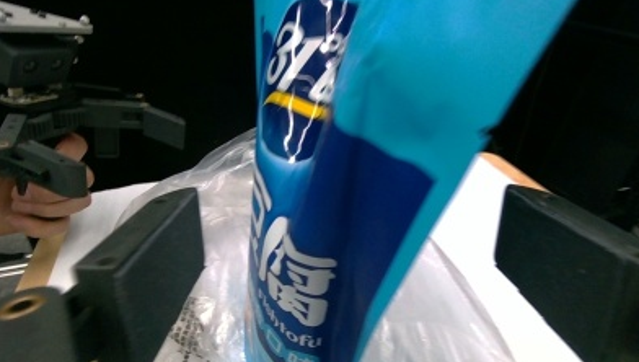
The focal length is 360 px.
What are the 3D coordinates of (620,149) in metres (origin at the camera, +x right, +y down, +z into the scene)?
(1.081, -0.115, 1.269)

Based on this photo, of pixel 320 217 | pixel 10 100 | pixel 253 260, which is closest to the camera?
pixel 320 217

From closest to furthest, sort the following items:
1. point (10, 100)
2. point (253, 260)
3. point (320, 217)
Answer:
point (320, 217)
point (253, 260)
point (10, 100)

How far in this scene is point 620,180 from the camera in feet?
4.263

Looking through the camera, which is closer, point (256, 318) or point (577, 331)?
point (577, 331)

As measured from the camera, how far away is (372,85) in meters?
0.077

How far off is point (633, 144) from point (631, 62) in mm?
283

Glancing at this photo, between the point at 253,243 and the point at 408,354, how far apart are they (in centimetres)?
14.8

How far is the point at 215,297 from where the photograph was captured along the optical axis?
27.2 cm

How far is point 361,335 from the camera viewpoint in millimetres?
104

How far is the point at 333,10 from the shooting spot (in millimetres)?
120

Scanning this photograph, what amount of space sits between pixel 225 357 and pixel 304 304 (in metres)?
0.151

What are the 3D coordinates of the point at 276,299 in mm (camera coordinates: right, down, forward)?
(-16, 44, 134)

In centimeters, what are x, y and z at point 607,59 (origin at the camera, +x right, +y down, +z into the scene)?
(97.5, -41.2, 119.3)

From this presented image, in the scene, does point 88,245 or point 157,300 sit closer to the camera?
point 157,300

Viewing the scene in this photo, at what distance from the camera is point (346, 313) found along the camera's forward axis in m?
0.117

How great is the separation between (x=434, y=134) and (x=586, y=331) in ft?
0.154

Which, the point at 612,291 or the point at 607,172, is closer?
the point at 612,291

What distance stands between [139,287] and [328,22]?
0.329 feet

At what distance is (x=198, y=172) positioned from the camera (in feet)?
0.875

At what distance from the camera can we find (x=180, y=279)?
81mm

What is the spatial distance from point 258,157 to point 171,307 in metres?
0.076

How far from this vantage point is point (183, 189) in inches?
3.62
